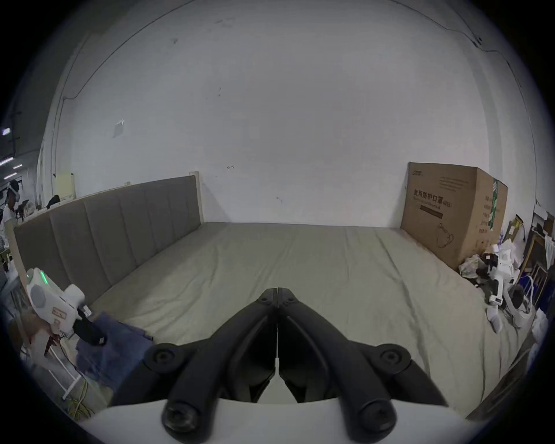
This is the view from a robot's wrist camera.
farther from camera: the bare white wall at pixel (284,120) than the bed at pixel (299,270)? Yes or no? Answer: Yes
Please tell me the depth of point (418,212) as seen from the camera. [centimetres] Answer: I'd estimate 80.0 centimetres.
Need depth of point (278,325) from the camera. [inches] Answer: About 3.4 inches.
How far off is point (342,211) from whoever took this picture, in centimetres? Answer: Roughly 104.4 centimetres.
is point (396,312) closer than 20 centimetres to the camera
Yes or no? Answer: No
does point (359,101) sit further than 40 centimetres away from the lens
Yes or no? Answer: Yes
